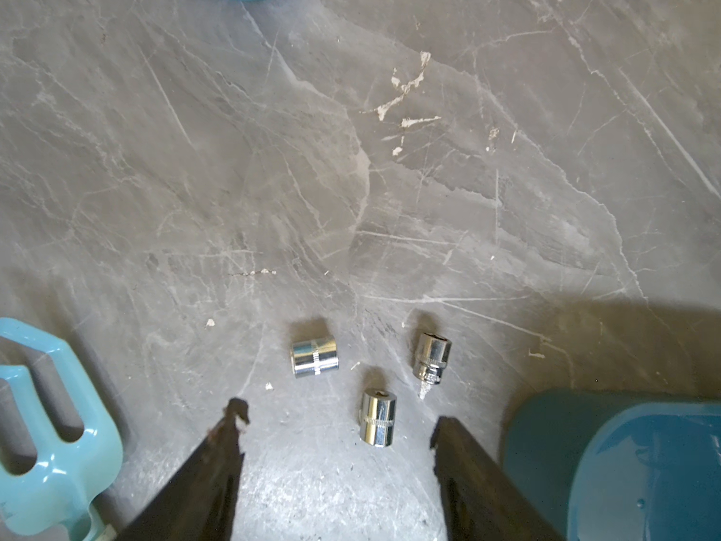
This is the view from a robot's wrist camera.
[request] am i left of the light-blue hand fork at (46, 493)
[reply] No.
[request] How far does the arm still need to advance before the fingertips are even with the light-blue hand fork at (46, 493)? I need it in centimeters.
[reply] About 3.3 centimeters, forward only.
